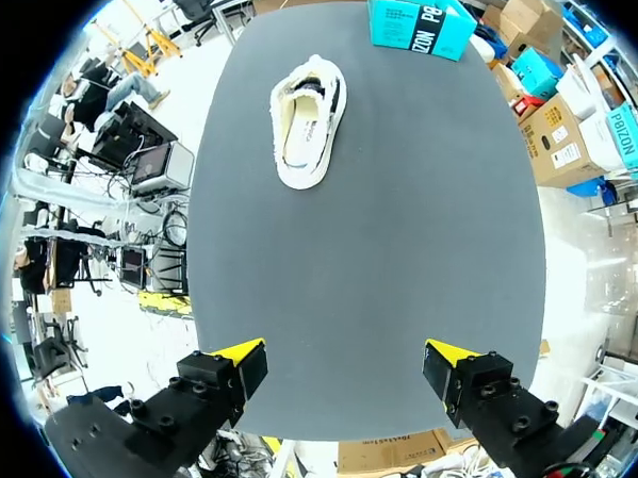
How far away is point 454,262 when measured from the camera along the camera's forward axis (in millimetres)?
303

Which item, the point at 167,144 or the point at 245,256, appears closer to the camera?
the point at 245,256

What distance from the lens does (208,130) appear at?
38.6 centimetres

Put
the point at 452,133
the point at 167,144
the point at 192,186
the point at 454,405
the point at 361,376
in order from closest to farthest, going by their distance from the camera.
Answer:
the point at 454,405, the point at 361,376, the point at 452,133, the point at 192,186, the point at 167,144

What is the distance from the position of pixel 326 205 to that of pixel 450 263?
21.2 centimetres

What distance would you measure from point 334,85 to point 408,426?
1.970 feet

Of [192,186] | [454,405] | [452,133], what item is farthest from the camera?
[192,186]

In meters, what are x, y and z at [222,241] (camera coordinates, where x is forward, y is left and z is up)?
(0.349, 0.162, -0.001)

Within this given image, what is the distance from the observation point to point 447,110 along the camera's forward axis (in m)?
0.337

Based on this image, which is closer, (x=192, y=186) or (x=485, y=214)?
(x=485, y=214)

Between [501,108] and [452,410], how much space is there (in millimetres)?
601

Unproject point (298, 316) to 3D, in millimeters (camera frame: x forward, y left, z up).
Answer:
(319, 32, -115)

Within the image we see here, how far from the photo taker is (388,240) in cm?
31.9

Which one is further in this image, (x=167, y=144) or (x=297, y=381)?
(x=167, y=144)

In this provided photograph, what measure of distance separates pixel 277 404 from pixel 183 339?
1217 mm

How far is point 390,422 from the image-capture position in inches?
10.83

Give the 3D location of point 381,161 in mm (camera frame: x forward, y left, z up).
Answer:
(335, -98, 127)

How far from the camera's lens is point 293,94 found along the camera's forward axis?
0.868 feet

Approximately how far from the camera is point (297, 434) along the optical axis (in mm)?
290

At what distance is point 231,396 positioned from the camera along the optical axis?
0.061 metres

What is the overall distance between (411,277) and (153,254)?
1.104 m

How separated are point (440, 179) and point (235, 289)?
0.377m

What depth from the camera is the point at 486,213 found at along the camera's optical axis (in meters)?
0.306
